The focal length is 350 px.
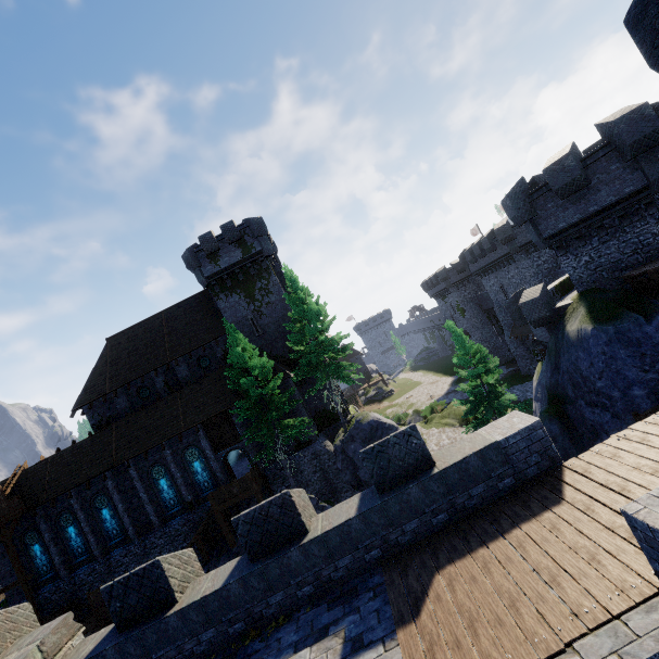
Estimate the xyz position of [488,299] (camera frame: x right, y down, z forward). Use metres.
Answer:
(23.61, -4.61, 51.60)

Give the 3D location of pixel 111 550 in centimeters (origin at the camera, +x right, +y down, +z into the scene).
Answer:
(-1716, 1735, 2773)

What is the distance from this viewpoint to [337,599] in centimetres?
665

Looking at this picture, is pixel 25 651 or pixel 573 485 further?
pixel 25 651

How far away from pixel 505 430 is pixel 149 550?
99.4ft

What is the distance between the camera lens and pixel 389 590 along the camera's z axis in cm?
614

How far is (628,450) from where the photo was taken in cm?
648

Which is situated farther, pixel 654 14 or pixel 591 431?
pixel 591 431

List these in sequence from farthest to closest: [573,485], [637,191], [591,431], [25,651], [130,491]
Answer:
[130,491] → [591,431] → [637,191] → [25,651] → [573,485]

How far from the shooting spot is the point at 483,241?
3805 cm

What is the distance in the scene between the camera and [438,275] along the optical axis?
55.0 m

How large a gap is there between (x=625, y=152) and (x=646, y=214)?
301 cm

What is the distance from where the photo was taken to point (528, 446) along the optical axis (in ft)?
23.2

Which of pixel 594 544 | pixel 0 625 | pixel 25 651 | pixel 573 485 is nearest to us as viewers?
pixel 594 544

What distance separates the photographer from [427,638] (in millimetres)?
4904

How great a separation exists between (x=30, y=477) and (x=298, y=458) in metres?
22.3

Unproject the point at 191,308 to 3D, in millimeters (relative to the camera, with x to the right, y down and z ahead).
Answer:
(-13472, -2062, 33937)

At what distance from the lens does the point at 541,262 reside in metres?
35.2

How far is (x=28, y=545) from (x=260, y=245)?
1196 inches

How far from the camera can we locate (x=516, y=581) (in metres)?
5.06

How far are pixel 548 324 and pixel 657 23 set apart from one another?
16.2 m

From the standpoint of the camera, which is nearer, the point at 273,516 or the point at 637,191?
the point at 273,516

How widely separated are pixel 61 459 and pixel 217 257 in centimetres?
2127
